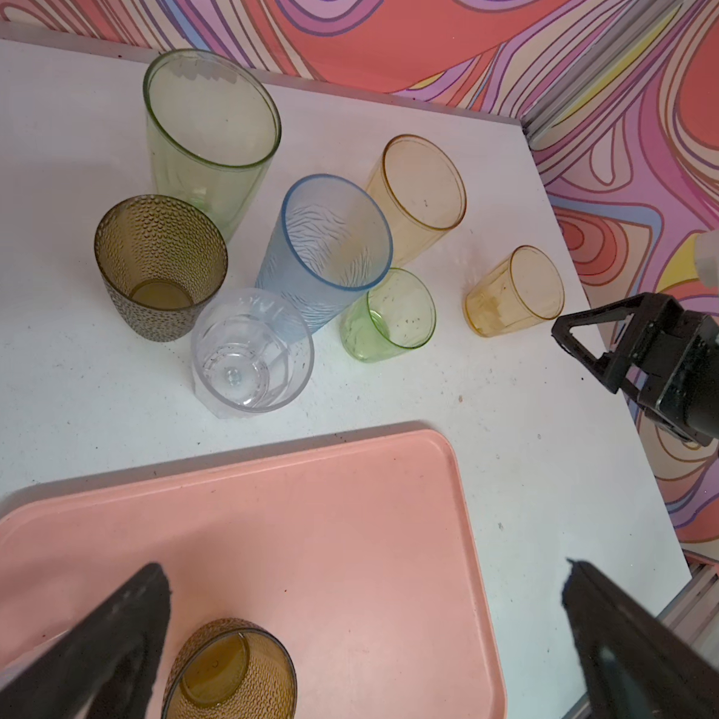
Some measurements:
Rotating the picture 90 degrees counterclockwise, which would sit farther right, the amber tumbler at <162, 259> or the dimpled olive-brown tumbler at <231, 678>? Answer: The dimpled olive-brown tumbler.
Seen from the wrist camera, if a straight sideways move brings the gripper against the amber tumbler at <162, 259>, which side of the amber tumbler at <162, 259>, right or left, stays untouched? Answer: Left.
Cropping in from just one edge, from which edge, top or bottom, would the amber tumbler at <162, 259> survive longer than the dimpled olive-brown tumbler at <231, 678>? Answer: Bottom.
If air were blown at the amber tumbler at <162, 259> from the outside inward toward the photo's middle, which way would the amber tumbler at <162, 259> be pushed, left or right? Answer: Right.
